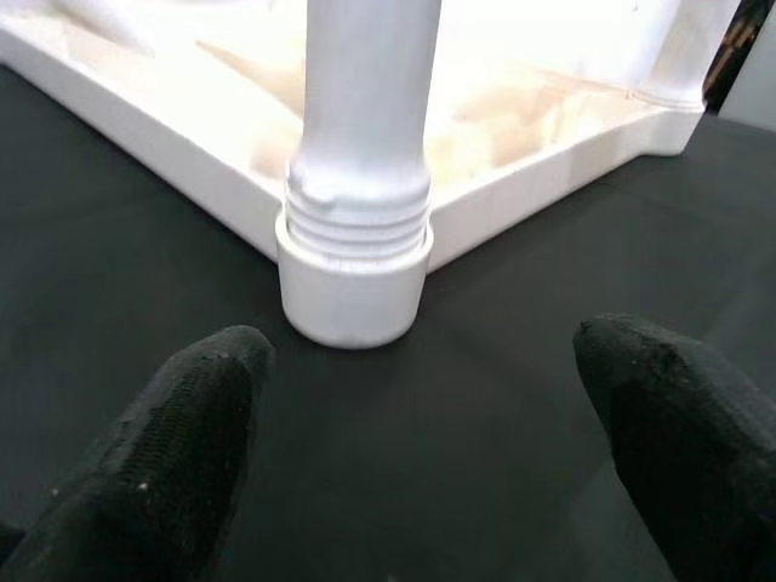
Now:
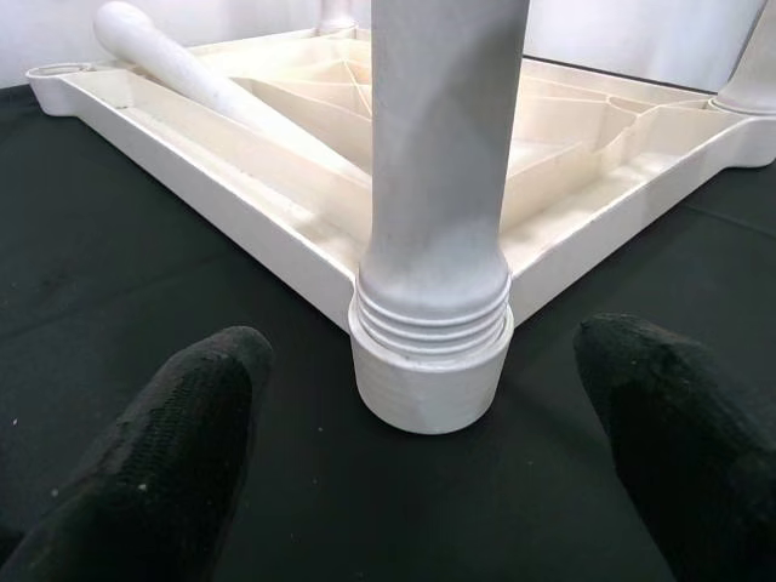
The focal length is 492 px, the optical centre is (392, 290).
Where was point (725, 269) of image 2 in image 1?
[634, 233]
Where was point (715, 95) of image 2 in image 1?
[635, 89]
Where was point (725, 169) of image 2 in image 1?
[642, 155]
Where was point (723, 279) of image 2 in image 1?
[631, 240]
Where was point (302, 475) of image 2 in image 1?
hidden
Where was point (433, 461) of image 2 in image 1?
[352, 371]
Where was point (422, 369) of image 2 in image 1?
[343, 271]
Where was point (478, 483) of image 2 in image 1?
[394, 390]
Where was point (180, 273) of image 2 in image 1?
[105, 204]
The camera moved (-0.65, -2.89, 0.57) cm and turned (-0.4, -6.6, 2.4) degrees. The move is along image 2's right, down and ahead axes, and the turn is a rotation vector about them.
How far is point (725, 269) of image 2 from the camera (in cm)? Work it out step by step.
Same point in image 1: (634, 233)
Lens distortion: small
Without the rotation = (634, 233) rotated by (0.4, 6.6, -2.4) degrees = (706, 214)
Disparity in y = 214 - 269 = -55 px
Pixels from centre = 214 - 290 = -76 px
Depth = (focal length × move down - pixels from centre × move ahead) / disparity = (492 × (-2.89) - (-76) × 0.57) / (-55) = (-1421.88 - (-43.32)) / (-55) = -1378.56 / (-55) = 25.1 cm
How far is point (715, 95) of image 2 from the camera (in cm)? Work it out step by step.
Same point in image 1: (635, 89)
Lens distortion: small
Without the rotation = (635, 89) rotated by (0.4, 6.6, -2.4) degrees = (701, 59)
Disparity in y = 59 - 95 = -36 px
Pixels from centre = 59 - 290 = -231 px
Depth = (focal length × move down - pixels from centre × move ahead) / disparity = (492 × (-2.89) - (-231) × 0.57) / (-36) = (-1421.88 - (-131.67)) / (-36) = -1290.21 / (-36) = 35.8 cm
